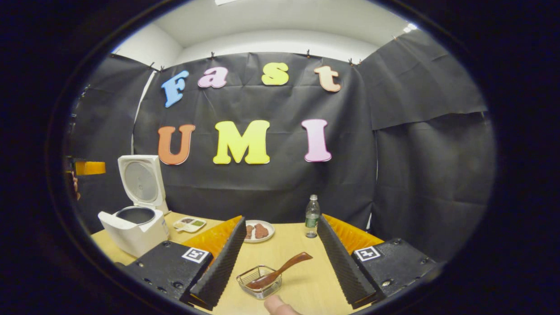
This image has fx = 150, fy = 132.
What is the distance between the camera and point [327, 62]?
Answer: 0.980m
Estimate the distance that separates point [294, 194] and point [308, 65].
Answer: 1.131m
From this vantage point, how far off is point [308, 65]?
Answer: 0.963m
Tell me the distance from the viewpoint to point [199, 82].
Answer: 0.858m
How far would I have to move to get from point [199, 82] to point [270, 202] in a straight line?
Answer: 1.132m
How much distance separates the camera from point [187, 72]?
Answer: 0.846m
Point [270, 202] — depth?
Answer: 0.856m
